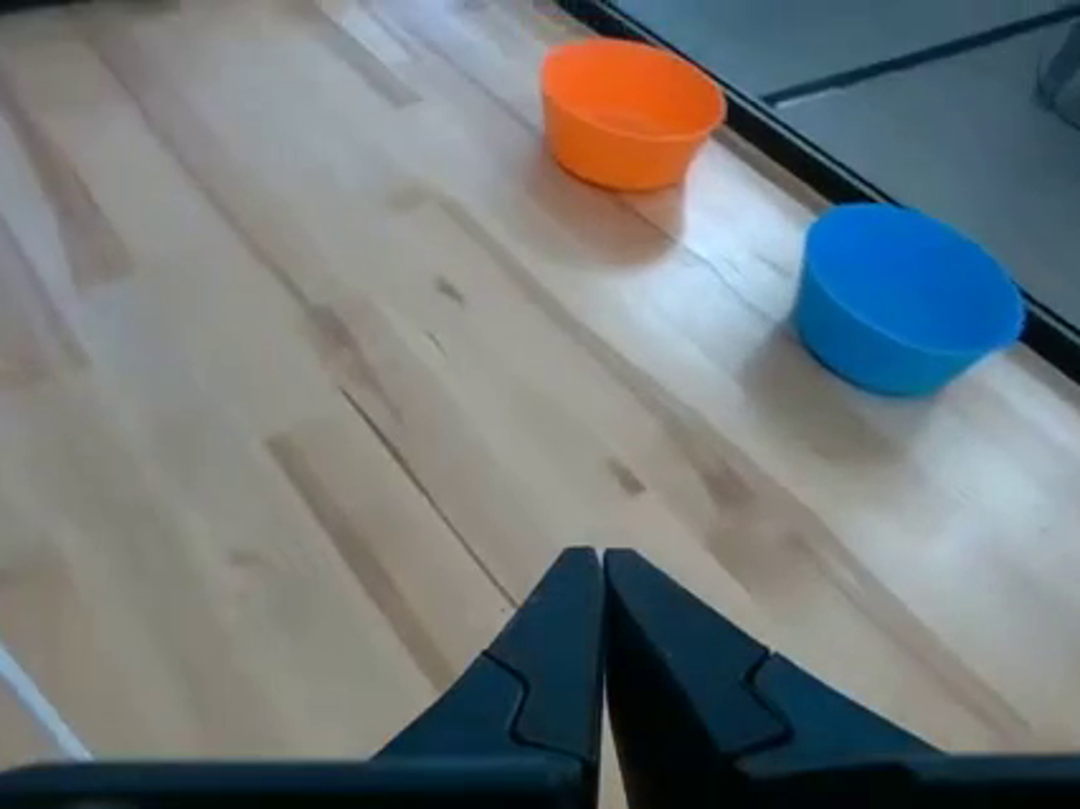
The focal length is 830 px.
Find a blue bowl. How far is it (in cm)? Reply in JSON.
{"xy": [908, 308], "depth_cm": 47.4}
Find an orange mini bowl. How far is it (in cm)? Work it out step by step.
Location: (632, 102)
Edge pixels: (546, 114), (723, 114)
Apparent size = 723 - 546 = 177 px
Actual size ≈ 11.4 cm
Distance = focal length × actual size / apparent size = 830 × 11.4 / 177 = 53.5 cm
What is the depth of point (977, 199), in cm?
228.8
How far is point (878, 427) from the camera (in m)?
0.425
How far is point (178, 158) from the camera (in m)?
0.475
